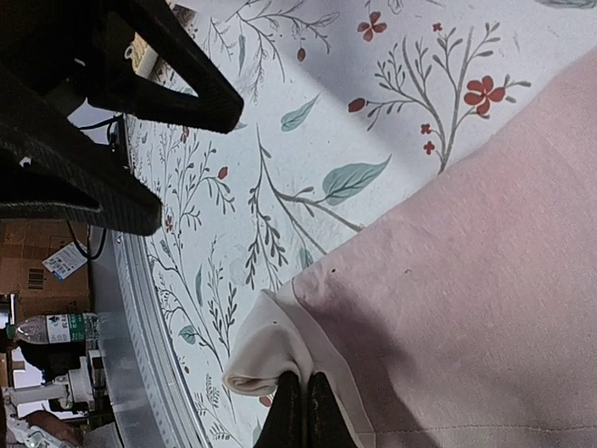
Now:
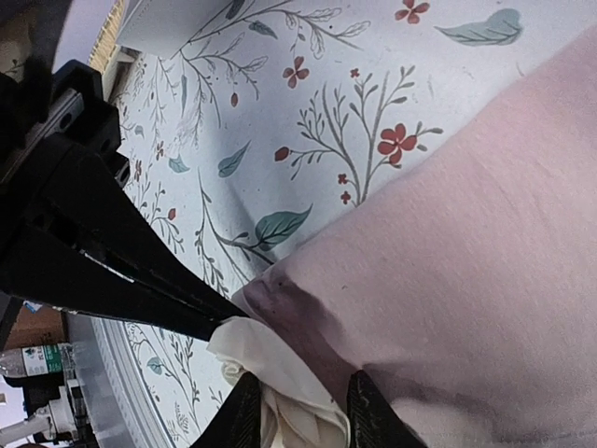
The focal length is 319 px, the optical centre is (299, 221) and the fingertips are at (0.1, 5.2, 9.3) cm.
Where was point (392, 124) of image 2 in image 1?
[478, 76]
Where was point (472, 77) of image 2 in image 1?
[557, 35]
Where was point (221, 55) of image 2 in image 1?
[285, 13]
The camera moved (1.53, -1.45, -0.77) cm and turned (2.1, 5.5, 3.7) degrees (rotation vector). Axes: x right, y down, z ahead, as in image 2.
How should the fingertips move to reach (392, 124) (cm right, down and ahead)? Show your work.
Same point in image 1: (478, 76)
Lens distortion: too large to triangulate
Depth ~ 9.6 cm
Right of the camera ~ 2.9 cm
Down from the camera ~ -3.1 cm
Offset = (right, down, depth) - fingertips = (2.9, -3.1, 9.6) - (0.1, 5.2, 9.3) = (2.8, -8.3, 0.3) cm
Between the fingers? no
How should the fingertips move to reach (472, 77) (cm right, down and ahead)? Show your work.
Same point in image 1: (557, 35)
Lens distortion: too large to triangulate
Depth ~ 7.8 cm
Right of the camera ~ 5.1 cm
Down from the camera ~ -4.3 cm
Offset = (right, down, depth) - fingertips = (5.1, -4.3, 7.8) - (0.1, 5.2, 9.3) = (5.0, -9.5, -1.5) cm
Between the fingers? no
